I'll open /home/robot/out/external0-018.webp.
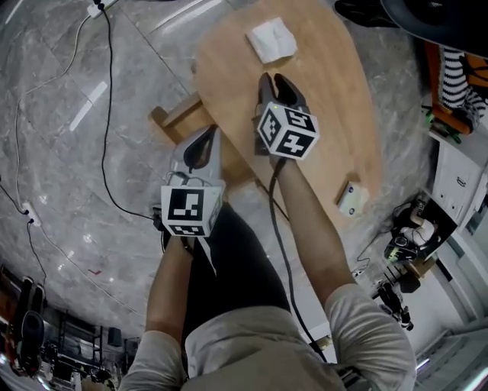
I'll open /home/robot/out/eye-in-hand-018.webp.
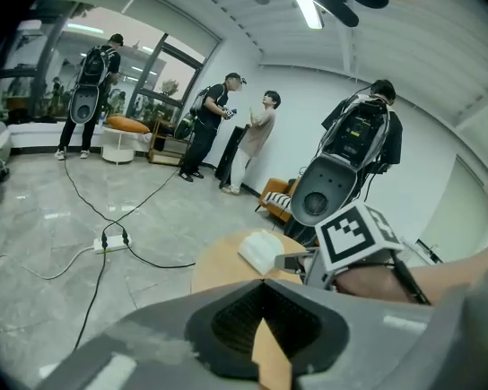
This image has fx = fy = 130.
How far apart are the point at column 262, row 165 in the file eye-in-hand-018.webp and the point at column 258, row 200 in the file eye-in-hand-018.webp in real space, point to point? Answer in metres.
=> It comes to 0.65 m.
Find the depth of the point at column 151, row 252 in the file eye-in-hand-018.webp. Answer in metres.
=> Its depth is about 0.68 m.
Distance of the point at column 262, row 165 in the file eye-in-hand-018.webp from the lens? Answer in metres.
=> 2.45 m, roughly.
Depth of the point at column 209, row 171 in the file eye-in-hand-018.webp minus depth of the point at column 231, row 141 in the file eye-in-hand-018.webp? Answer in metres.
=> Something like 0.39 m.
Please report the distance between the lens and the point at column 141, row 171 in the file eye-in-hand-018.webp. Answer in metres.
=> Somewhere near 1.55 m.
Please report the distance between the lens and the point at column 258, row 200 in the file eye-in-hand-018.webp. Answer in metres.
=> 2.35 m or so.
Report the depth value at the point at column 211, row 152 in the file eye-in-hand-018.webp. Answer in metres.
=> The camera is 3.20 m from the point at column 211, row 152 in the file eye-in-hand-018.webp.
